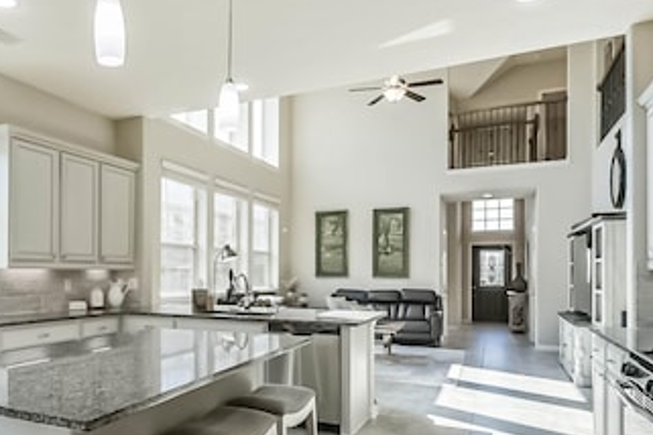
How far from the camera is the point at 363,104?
34.2 feet

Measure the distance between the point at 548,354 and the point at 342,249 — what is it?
3.75m

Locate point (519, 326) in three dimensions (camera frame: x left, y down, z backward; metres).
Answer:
(-3.76, 2.28, -11.68)

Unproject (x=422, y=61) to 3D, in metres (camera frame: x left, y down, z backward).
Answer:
(-0.68, -1.20, -4.52)

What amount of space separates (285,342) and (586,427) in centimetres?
300

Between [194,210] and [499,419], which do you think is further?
[194,210]

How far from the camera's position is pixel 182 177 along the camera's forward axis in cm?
637

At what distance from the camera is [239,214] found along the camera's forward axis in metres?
8.25

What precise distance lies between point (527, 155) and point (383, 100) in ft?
8.47

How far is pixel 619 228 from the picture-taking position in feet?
18.4

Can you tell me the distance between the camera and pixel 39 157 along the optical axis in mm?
4020

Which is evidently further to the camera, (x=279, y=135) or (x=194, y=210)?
(x=279, y=135)

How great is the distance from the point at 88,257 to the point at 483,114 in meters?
7.80

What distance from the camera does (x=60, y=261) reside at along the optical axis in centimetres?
417

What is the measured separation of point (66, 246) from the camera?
13.9ft

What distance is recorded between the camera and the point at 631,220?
4.11 meters

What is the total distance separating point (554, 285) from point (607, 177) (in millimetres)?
3305

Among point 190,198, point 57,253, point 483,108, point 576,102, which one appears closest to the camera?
point 57,253

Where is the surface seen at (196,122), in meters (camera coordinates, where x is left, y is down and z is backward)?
(1.73, -1.22, -6.80)

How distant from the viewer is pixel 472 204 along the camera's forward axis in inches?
531

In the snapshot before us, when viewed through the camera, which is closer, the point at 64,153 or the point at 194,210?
the point at 64,153

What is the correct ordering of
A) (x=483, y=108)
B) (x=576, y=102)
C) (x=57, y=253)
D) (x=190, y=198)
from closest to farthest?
1. (x=57, y=253)
2. (x=190, y=198)
3. (x=576, y=102)
4. (x=483, y=108)

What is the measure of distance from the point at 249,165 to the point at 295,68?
14.0 ft
